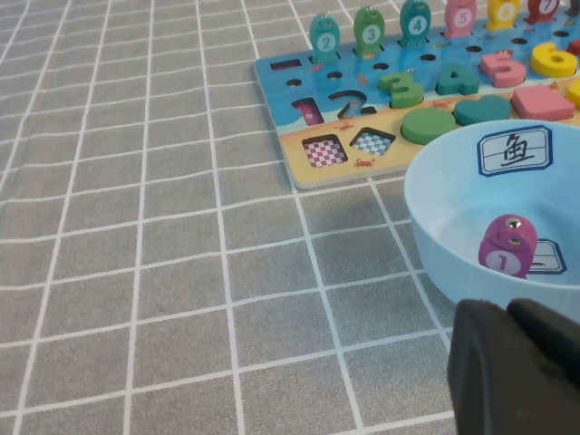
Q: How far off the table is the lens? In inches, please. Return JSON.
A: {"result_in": 8.4}
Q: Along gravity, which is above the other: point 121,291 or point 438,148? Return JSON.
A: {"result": "point 438,148"}
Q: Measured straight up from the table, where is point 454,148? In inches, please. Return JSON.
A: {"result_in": 1.5}
